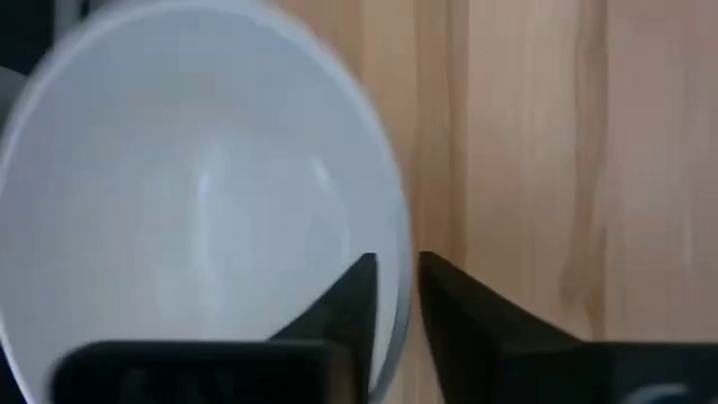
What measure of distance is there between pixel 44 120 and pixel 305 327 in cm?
13.1

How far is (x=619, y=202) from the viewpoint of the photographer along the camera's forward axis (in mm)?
122

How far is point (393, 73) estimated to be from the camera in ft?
0.522

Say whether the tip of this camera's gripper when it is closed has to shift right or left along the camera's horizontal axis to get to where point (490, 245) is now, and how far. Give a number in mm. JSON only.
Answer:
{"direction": "right", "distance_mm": 39}

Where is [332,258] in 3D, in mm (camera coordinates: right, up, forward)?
(-11, -21, 141)

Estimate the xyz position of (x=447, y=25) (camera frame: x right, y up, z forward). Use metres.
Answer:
(0.035, 0.074, 0.149)

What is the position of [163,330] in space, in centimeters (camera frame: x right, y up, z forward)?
(-8.1, -5.1, 14.7)

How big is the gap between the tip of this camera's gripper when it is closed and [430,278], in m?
0.021

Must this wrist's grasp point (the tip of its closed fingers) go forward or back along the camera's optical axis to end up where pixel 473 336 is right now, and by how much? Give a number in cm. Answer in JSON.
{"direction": "back", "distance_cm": 4.4}

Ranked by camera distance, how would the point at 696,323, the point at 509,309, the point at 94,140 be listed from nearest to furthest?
the point at 509,309, the point at 696,323, the point at 94,140

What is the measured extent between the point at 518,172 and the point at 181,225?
5.54 inches

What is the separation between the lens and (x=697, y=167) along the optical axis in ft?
0.371

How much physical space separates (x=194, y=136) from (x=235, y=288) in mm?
66

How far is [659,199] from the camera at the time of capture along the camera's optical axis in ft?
0.384

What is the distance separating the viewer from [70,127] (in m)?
0.132

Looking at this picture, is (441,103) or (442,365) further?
(441,103)

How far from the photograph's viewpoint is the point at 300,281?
0.479 feet

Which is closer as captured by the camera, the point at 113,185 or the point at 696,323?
the point at 696,323

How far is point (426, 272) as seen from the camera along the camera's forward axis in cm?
9.3

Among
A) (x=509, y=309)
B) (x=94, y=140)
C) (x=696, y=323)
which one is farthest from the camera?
(x=94, y=140)

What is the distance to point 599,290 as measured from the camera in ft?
0.405

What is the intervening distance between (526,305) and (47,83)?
0.611 ft

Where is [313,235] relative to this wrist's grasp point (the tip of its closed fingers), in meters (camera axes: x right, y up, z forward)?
(-0.029, 0.006, 0.035)

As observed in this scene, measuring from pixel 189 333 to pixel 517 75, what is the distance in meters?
0.166

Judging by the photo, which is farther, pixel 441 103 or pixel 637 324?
pixel 441 103

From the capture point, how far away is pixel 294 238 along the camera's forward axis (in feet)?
0.483

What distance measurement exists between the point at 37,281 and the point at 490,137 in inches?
6.93
